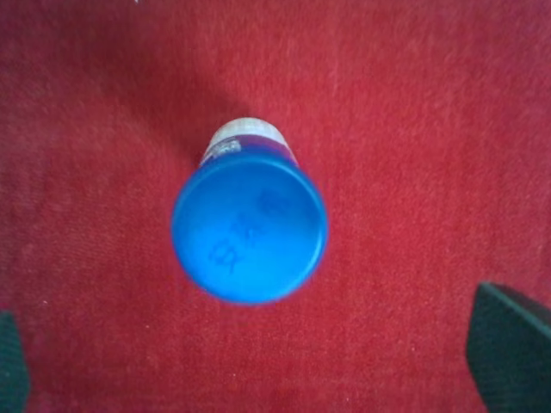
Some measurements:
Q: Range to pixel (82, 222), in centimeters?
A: The depth is 34.8 centimeters.
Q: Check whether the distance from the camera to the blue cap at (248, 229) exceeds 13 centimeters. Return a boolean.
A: true
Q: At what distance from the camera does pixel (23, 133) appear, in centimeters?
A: 33.3 centimeters or so.
